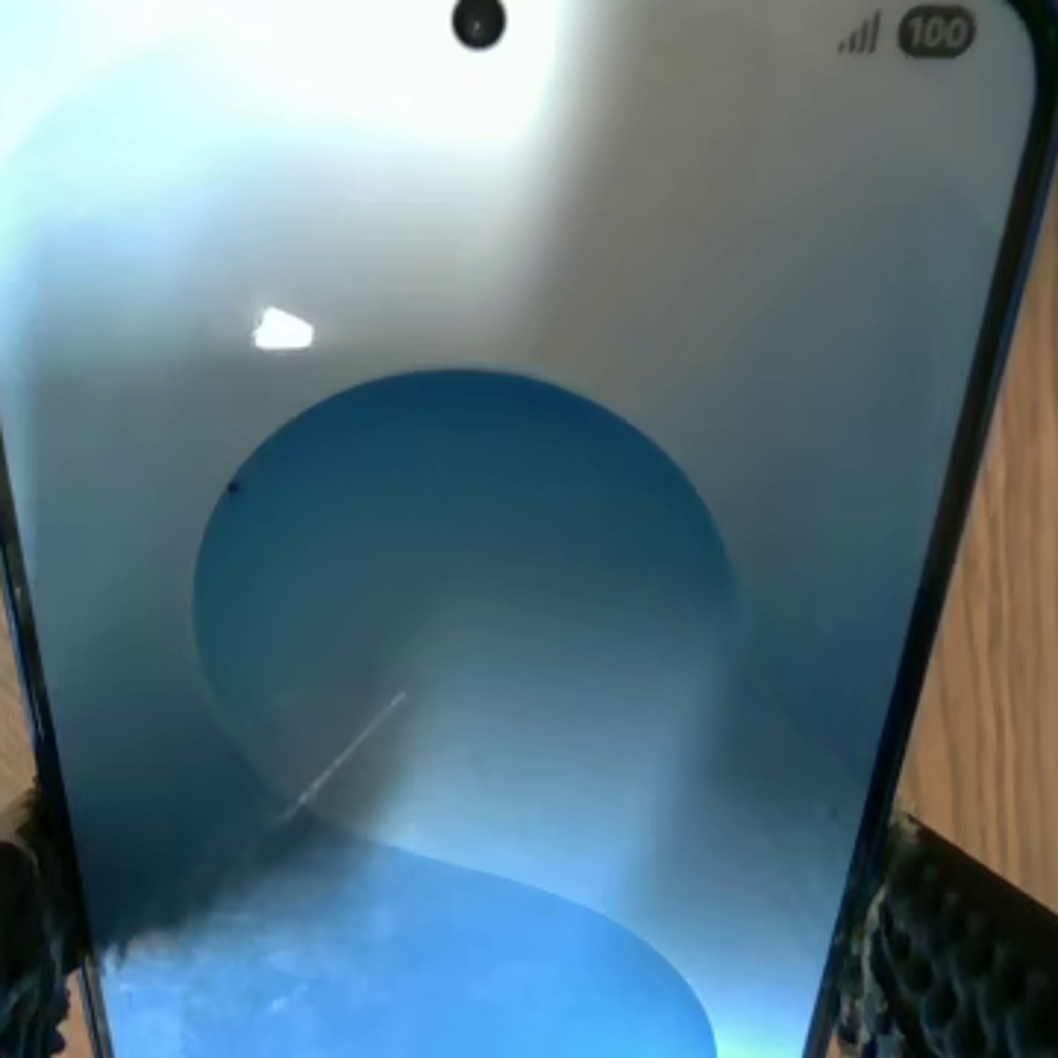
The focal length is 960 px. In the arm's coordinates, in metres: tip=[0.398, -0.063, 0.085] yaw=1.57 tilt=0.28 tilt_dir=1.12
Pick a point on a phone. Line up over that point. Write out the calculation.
Phone: pixel (483, 298)
Where the gripper would land: (459, 867)
Gap right in the picture ≈ 0.002 m
Gap up in the picture ≈ 0.057 m
Picture right, in the arm's axes = (cos(yaw), sin(yaw)) = (cos(1.57), sin(1.57)) = (0.001, 1.000)
Picture up, in the arm's axes = (-sin(yaw), cos(yaw)) = (-1.000, 0.001)
Move = gap right × picture right + gap up × picture up = 0.002 × (0.001, 1.000) + 0.057 × (-1.000, 0.001) = (-0.057, 0.002) m
Target = tip + move = (0.398, -0.063) + (-0.057, 0.002) = (0.341, -0.061) m
Length of the move = √((-0.057)² + 0.002²) = 0.057 m
Already lined up (within 0.02 m)? 0.057 ≥ 0.02, so no
